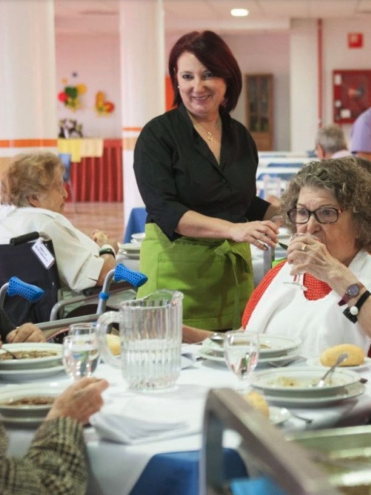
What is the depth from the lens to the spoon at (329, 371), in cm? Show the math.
Edges: (346, 352), (316, 386)
Actual size parallel to the image plane ≈ 9.7 cm
Size in pixels = √((346 - 316)² + (386 - 352)²) = 45 px
Focal length ≈ 980 px
Distance = focal length · actual size / size in pixels = 980 · 9.7 / 45 = 211.2 cm
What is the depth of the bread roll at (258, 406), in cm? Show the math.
Edges: (244, 394), (269, 417)
Actual size parallel to the image plane ≈ 6.4 cm
Size in pixels = √((269 - 244)² + (417 - 394)²) = 34 px
Distance = focal length · actual size / size in pixels = 980 · 6.4 / 34 = 184.5 cm
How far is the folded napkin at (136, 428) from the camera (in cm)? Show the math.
Edges: (91, 418), (197, 431)
Actual size parallel to the image plane ≈ 19.5 cm
Size in pixels = √((197 - 91)² + (431 - 418)²) = 107 px
Distance = focal length · actual size / size in pixels = 980 · 19.5 / 107 = 178.6 cm
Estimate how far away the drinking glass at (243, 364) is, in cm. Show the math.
Edges: (244, 331), (240, 389)
Actual size parallel to the image plane ≈ 12.6 cm
Size in pixels = √((244 - 240)² + (389 - 331)²) = 58 px
Distance = focal length · actual size / size in pixels = 980 · 12.6 / 58 = 212.9 cm
